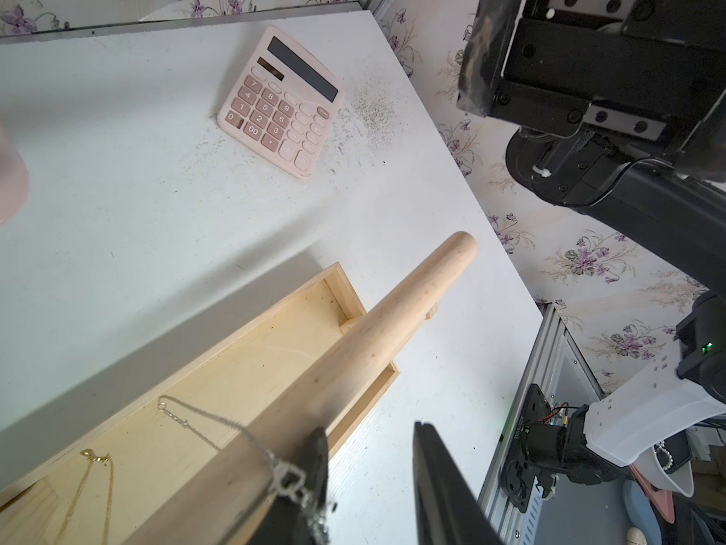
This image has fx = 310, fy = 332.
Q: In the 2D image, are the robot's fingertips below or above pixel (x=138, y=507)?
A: The robot's fingertips appear above pixel (x=138, y=507) in the 2D image.
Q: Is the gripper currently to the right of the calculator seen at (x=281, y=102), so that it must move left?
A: Yes
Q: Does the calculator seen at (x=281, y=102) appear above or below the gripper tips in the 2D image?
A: The calculator seen at (x=281, y=102) appears above the gripper tips in the 2D image.
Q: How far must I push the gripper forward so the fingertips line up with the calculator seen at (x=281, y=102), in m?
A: 0.369 m from the fingertips.
